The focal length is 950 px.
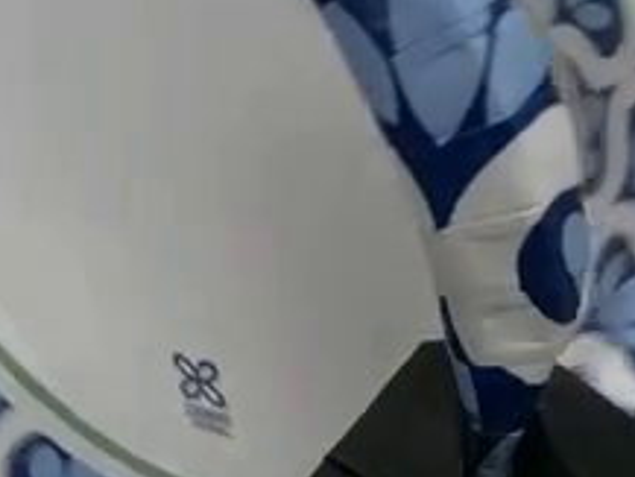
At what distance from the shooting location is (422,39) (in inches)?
3.10

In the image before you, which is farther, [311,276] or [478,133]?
[311,276]

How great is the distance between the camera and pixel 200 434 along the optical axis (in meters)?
0.17

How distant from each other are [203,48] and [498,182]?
7.3 centimetres

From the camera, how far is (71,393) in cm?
18.2

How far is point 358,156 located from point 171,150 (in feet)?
0.12

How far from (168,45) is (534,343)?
0.270 ft

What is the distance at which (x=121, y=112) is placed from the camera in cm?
15.7

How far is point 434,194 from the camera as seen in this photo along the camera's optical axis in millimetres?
82

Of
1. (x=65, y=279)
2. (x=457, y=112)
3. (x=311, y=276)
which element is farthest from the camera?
(x=65, y=279)

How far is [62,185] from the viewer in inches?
6.72

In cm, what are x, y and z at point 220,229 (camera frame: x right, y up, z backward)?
(-1.5, 0.1, -15.4)

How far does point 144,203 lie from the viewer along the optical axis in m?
0.16

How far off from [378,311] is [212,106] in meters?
0.04

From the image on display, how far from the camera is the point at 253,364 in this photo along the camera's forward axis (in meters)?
0.16

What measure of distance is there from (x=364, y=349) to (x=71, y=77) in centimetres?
6.6

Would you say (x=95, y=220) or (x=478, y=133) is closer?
(x=478, y=133)

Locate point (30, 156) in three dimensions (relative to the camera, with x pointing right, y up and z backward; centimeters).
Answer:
(-4.9, 1.4, -17.2)

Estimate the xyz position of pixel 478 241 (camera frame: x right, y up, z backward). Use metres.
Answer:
(0.014, 0.000, -0.083)

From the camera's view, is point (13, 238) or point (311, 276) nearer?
point (311, 276)

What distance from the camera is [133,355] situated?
6.85 inches

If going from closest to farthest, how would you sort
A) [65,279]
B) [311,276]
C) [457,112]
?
[457,112]
[311,276]
[65,279]
